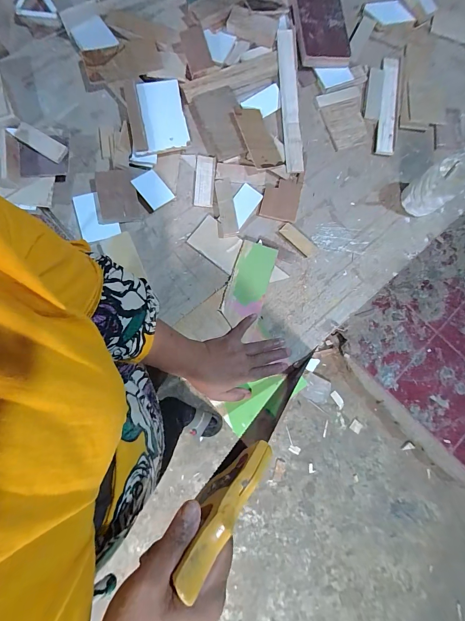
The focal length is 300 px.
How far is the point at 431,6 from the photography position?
22.59 inches

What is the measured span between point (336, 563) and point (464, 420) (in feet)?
2.250

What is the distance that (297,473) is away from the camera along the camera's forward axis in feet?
3.734

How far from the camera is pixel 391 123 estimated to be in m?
0.549

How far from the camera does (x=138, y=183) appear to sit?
19.74 inches

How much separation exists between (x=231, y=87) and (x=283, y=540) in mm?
1386

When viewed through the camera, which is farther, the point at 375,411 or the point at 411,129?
the point at 375,411

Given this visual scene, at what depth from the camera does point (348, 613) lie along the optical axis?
3.528ft

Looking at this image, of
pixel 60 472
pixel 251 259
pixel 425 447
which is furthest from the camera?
pixel 425 447

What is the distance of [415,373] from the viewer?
1077mm

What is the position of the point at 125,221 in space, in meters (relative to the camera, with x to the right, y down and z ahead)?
(-0.186, -0.155, 0.504)

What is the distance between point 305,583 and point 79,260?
136.7 cm

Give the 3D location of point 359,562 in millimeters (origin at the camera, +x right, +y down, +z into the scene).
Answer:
(455, 904, 1089)

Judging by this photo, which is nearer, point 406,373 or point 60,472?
point 60,472

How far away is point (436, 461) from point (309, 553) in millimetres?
564

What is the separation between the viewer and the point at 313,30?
0.534 metres

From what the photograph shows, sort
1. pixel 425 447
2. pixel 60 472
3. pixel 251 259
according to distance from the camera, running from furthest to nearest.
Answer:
pixel 425 447
pixel 251 259
pixel 60 472

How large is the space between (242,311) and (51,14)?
2.054 feet

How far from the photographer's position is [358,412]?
116.3 centimetres

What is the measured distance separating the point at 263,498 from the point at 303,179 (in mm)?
1108

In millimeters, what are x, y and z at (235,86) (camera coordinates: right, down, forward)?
(5, -419, 544)

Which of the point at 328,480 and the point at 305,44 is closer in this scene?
the point at 305,44

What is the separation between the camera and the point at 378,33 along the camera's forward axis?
1.878 ft
